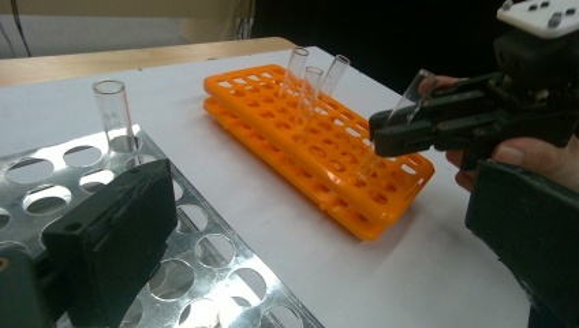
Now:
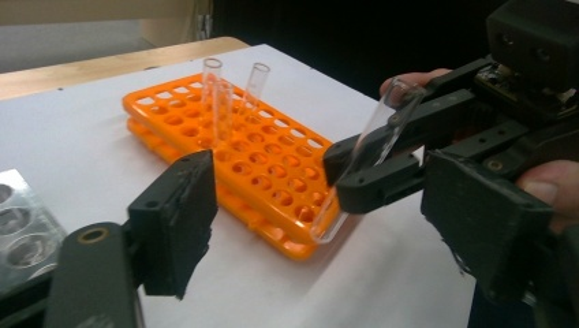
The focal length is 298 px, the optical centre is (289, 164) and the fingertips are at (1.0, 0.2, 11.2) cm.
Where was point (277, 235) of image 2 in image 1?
[349, 215]
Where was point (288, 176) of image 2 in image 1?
[360, 163]
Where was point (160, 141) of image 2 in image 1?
[237, 121]
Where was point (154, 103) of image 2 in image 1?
[232, 86]
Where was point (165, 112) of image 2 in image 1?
[243, 96]
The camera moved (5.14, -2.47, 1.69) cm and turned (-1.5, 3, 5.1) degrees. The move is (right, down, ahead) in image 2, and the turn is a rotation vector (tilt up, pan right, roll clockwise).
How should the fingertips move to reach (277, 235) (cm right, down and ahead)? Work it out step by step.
Same point in image 1: (349, 215)
Lens distortion: small
Without the rotation = (349, 215) rotated by (1.5, -3, -5.1) degrees = (337, 202)
Shift in x = 337 - 277 = 60 px
Pixels from centre = 337 - 289 = 48 px
Depth = (focal length × move right - pixels from centre × move ahead) / shift = (298 × 5.14 - 48 × 1.69) / 60 = (1531.72 - 81.12) / 60 = 1450.6 / 60 = 24.2 cm
Right of the camera = (x - centre x) × depth / focal length = (277 - 289) × 24.2 / 298 = -1.0 cm
Down from the camera = (y - centre y) × depth / focal length = (235 - 164) × 24.2 / 298 = 5.8 cm
Offset = (right, down, depth) - fingertips = (-1.0, 5.8, 24.2) - (1.0, 0.2, 11.2) = (-2.0, 5.6, 13.0) cm
Between the fingers? no
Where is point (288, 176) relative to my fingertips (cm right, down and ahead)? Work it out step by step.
Same point in image 1: (360, 163)
Lens distortion: small
Without the rotation = (360, 163) rotated by (1.5, -3, -5.1) degrees = (343, 150)
Shift in x = 343 - 288 = 55 px
Pixels from centre = 343 - 289 = 54 px
Depth = (focal length × move right - pixels from centre × move ahead) / shift = (298 × 5.14 - 54 × 1.69) / 55 = (1531.72 - 91.26) / 55 = 1440.46 / 55 = 26.2 cm
Right of the camera = (x - centre x) × depth / focal length = (288 - 289) × 26.2 / 298 = -0.1 cm
Down from the camera = (y - centre y) × depth / focal length = (176 - 164) × 26.2 / 298 = 1.1 cm
Offset = (right, down, depth) - fingertips = (-0.1, 1.1, 26.2) - (1.0, 0.2, 11.2) = (-1.1, 0.9, 15.0) cm
Between the fingers? no
